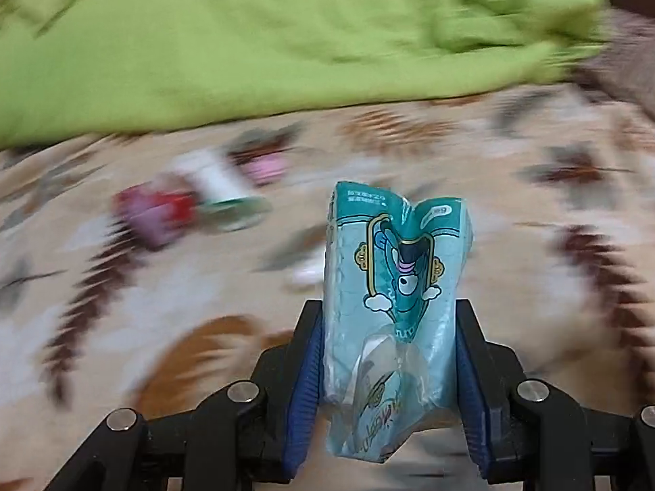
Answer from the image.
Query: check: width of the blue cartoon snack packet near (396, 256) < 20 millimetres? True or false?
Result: False
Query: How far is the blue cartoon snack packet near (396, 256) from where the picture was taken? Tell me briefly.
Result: Approximately 116 millimetres.
